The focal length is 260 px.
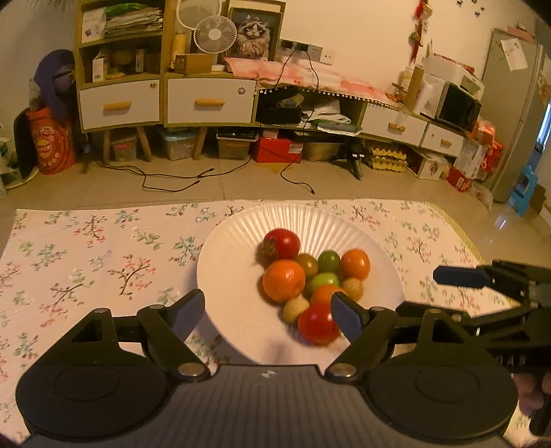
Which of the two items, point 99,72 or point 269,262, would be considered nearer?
point 269,262

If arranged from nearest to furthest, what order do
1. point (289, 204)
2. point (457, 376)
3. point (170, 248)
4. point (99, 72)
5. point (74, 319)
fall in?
point (457, 376) → point (74, 319) → point (170, 248) → point (289, 204) → point (99, 72)

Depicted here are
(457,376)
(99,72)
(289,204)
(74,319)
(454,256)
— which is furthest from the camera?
(99,72)

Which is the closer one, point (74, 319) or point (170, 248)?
point (74, 319)

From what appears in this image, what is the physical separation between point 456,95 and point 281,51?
1044mm

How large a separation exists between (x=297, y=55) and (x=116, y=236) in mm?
1244

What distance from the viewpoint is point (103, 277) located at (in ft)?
0.79

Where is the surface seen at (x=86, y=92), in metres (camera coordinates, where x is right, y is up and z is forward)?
(-0.734, 0.579, 0.722)

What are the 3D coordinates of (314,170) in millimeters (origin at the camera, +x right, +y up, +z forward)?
(230, 321, 1216)

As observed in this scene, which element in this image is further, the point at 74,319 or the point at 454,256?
the point at 454,256

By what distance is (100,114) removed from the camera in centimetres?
81.1

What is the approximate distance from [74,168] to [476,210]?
243.5cm

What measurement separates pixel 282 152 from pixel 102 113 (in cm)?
84.1

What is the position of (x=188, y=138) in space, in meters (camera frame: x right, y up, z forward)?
(-0.349, 0.431, 1.039)

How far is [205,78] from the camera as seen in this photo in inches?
33.49

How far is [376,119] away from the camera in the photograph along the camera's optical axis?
1124 millimetres

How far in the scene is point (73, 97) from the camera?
29.82 inches

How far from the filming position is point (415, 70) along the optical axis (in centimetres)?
101.1

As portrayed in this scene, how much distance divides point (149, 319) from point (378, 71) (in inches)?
64.54

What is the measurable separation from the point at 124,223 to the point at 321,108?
42.98 inches

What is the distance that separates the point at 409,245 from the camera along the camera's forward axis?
35.7 cm

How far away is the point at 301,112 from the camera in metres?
1.08

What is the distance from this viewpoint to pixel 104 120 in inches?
32.82
